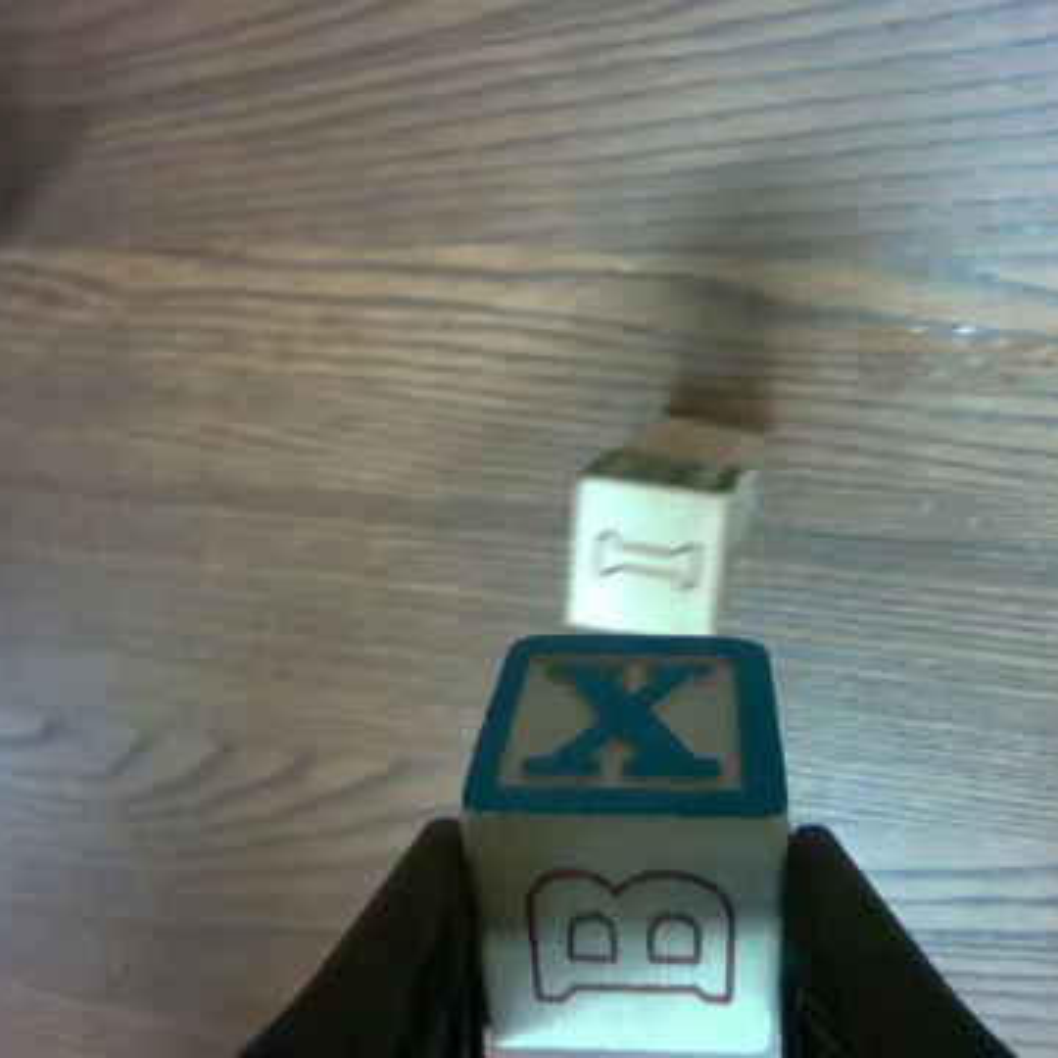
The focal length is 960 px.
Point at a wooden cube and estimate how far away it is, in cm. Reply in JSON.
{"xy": [627, 783], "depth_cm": 8.5}
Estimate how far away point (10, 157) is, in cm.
28.7
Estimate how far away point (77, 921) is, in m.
0.36
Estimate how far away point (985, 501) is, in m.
0.26
